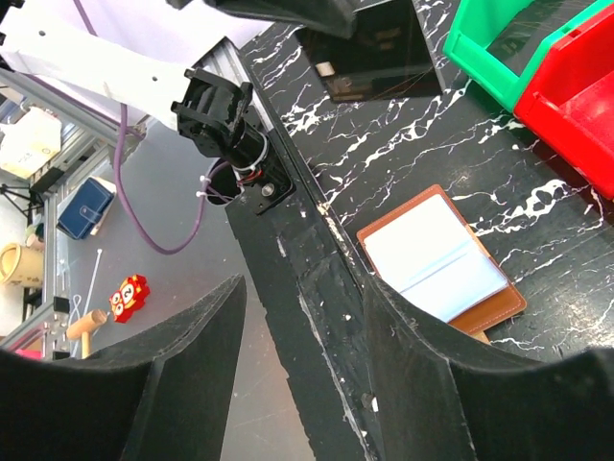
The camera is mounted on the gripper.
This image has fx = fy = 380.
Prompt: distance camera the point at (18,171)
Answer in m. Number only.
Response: 0.886

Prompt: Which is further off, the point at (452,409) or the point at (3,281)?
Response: point at (3,281)

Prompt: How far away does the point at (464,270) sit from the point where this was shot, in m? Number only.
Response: 0.345

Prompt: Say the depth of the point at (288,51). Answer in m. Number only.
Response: 0.619

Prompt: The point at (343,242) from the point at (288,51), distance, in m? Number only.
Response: 0.365

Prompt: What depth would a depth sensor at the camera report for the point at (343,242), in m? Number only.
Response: 0.444

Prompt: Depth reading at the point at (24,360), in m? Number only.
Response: 0.038

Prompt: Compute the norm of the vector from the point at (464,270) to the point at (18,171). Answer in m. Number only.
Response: 1.010

